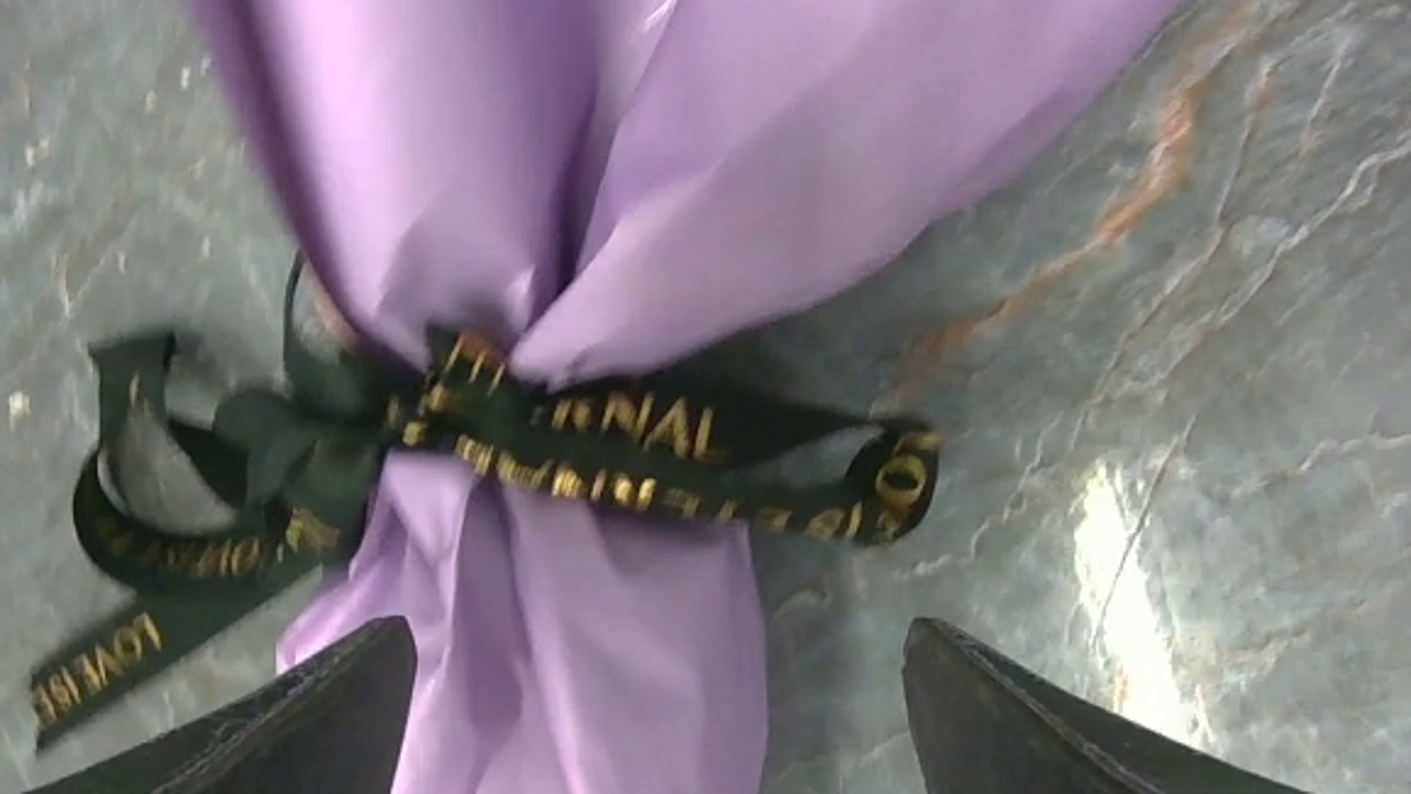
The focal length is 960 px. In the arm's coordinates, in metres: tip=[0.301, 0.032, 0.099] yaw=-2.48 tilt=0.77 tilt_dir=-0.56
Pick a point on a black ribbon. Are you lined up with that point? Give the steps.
Black ribbon: pixel (665, 445)
Spot straight below the gripper: (718, 591)
Offset right in the picture ≈ -0.007 m
Offset up in the picture ≈ 0.028 m
Picture right, in the arm's axes = (cos(yaw), sin(yaw)) = (cos(-2.48), sin(-2.48)) = (-0.789, -0.614)
Picture up, in the arm's axes = (-sin(yaw), cos(yaw)) = (0.614, -0.789)
Move = offset right × picture right + offset up × picture up = -0.007 × (-0.789, -0.614) + 0.028 × (0.614, -0.789) = (0.023, -0.018) m
Target = tip + move = (0.301, 0.032) + (0.023, -0.018) = (0.324, 0.014) m
Distance to move = √(0.023² + (-0.018)²) = 0.029 m
Lined up (within 0.02 m)? 0.029 ≥ 0.02, so no
